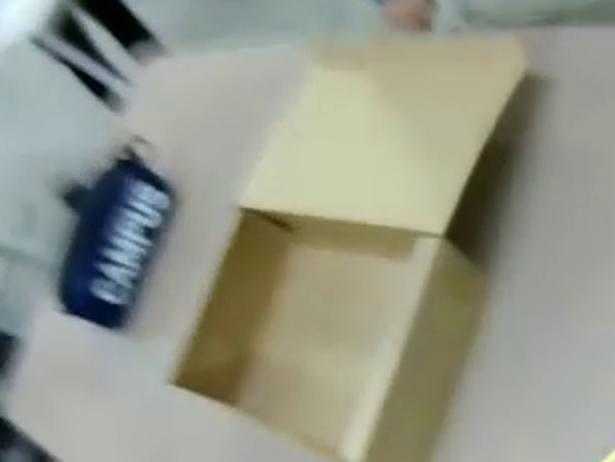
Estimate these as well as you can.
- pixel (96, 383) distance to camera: 887 millimeters
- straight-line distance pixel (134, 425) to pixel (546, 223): 513 millimeters
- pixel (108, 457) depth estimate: 819 millimeters
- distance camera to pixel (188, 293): 838 millimeters
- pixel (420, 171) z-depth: 579 millimeters
